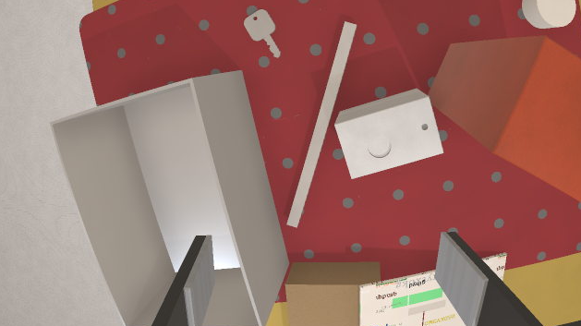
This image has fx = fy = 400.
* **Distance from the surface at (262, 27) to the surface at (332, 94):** 94 mm
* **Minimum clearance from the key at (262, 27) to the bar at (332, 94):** 52 mm
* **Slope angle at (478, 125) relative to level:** 90 degrees
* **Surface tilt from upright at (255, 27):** 90 degrees
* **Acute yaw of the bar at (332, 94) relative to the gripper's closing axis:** 75 degrees
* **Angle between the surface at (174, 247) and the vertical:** 90 degrees
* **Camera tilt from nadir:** 19 degrees
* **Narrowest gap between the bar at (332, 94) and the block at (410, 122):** 7 mm
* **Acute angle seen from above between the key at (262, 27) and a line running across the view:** 60 degrees
